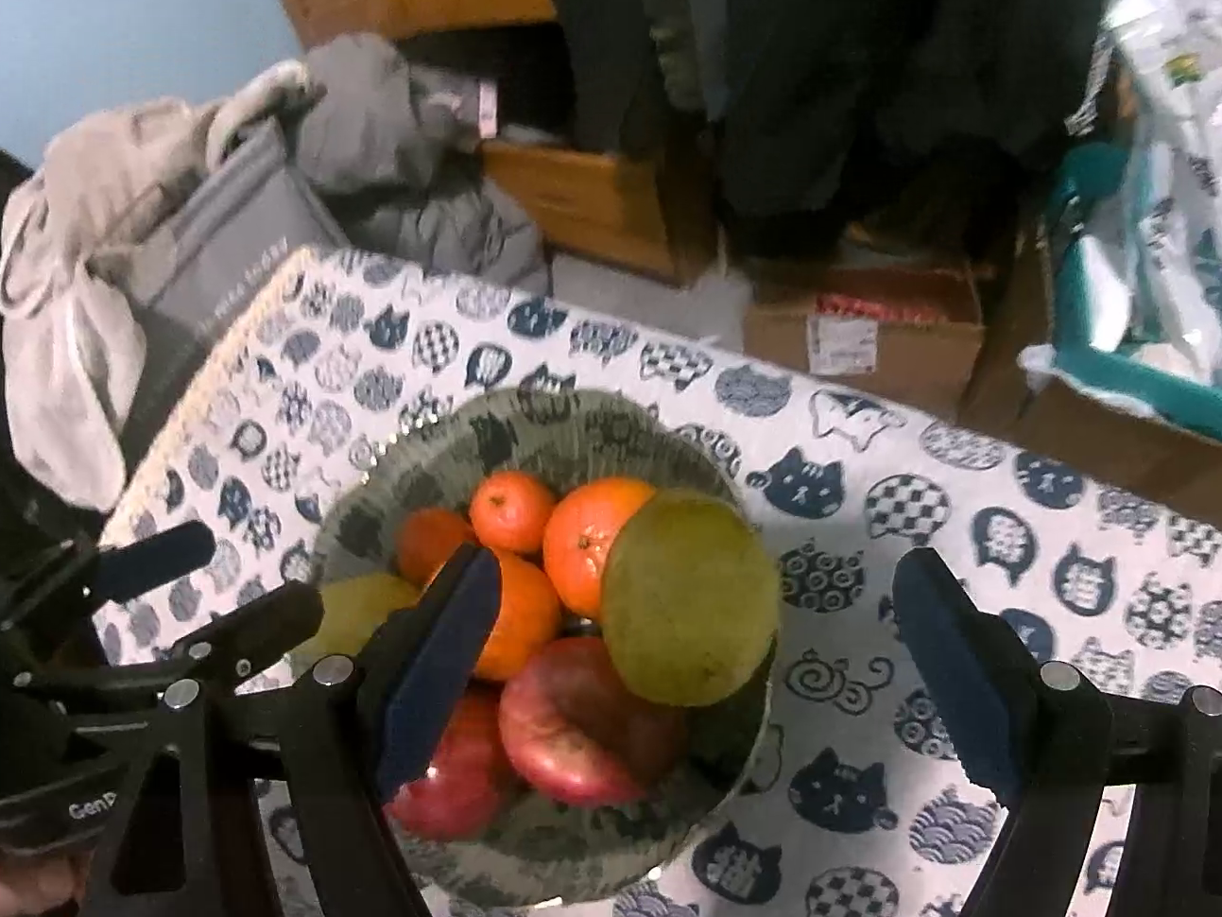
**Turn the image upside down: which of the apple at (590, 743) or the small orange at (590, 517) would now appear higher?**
the apple

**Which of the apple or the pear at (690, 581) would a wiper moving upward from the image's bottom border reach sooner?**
the apple

